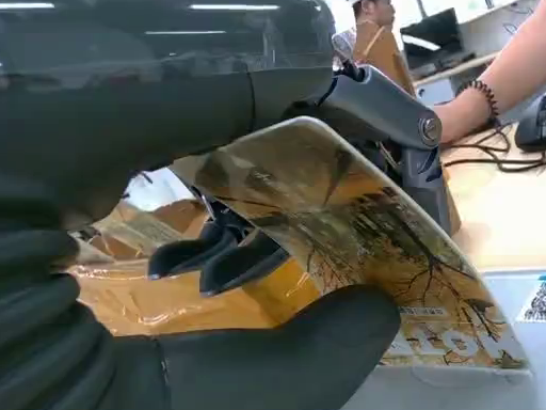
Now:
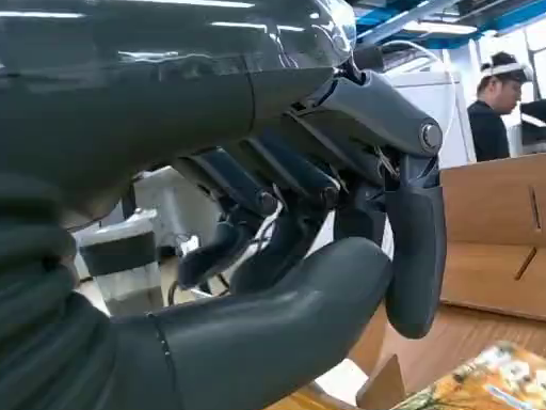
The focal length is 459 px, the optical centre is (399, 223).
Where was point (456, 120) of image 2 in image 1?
hidden
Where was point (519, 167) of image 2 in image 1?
hidden
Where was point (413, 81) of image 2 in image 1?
hidden
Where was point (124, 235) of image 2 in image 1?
out of view
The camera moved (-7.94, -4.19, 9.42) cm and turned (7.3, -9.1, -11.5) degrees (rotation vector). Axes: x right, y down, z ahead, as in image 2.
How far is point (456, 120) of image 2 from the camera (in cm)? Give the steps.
Same point in image 1: hidden, so can't triangulate
Depth by eye ≈ 58.3 cm
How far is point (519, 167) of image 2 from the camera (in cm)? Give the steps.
Same point in image 1: hidden, so can't triangulate
Depth by eye ≈ 25.0 cm
